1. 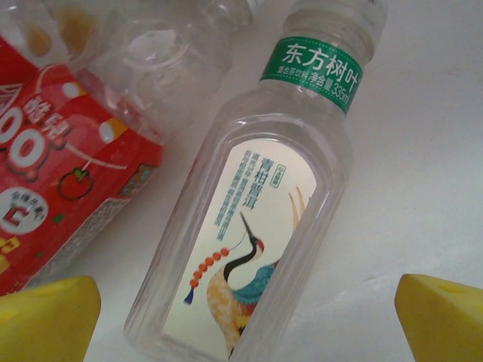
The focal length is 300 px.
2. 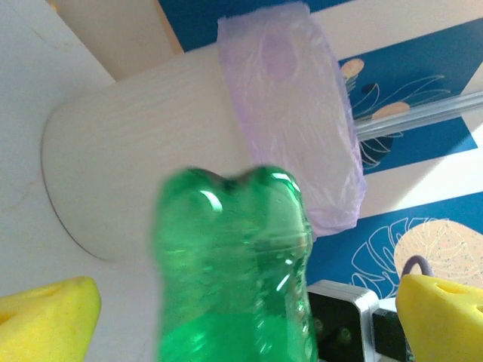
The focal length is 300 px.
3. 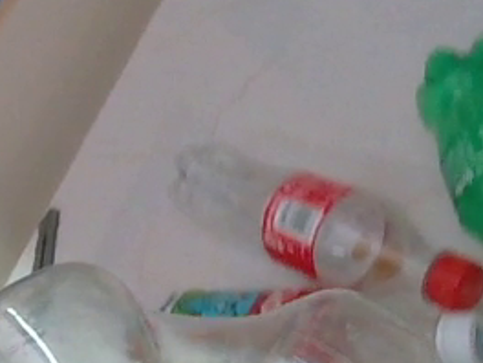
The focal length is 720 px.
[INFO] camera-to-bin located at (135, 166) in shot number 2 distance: 27.9 centimeters
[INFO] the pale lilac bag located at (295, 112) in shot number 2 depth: 24.2 centimeters
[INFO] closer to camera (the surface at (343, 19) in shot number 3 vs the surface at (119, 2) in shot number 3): The surface at (343, 19) in shot number 3
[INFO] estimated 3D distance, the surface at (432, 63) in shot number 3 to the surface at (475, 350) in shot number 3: 16.4 centimeters
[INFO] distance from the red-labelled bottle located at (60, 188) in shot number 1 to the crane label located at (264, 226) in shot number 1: 7.3 centimeters
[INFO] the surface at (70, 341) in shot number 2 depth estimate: 8.1 centimeters
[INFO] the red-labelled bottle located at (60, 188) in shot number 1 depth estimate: 10.5 centimeters
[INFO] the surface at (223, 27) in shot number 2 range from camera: 29.3 centimeters
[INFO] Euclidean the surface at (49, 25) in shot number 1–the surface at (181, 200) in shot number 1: 12.8 centimeters
